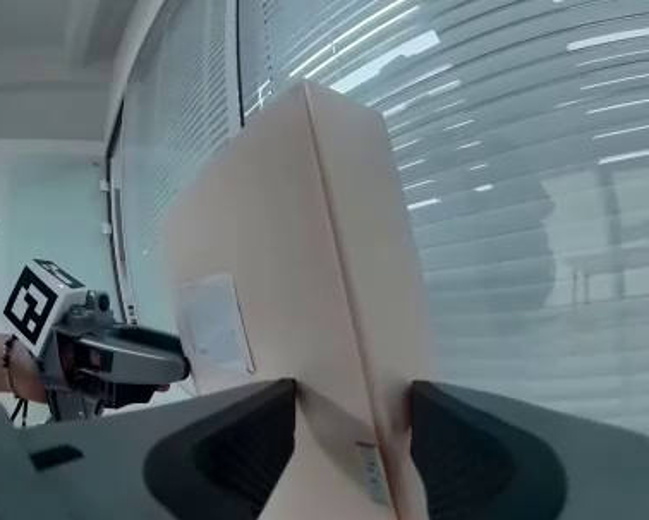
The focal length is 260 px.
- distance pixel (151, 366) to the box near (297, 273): 179 mm
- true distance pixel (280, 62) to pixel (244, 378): 390 mm
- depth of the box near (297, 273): 96 mm
